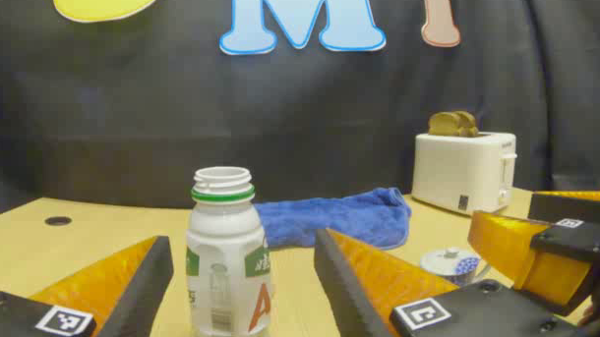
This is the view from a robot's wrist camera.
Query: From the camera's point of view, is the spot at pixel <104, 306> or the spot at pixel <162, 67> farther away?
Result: The spot at pixel <162, 67>.
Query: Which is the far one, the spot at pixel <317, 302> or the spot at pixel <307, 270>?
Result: The spot at pixel <307, 270>.
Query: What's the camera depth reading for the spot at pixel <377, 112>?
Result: 679 mm.
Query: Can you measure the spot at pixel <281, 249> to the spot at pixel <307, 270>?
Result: 76 mm.
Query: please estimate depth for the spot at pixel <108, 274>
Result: 108 mm.
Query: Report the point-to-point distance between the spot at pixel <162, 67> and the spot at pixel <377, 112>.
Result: 473 mm.
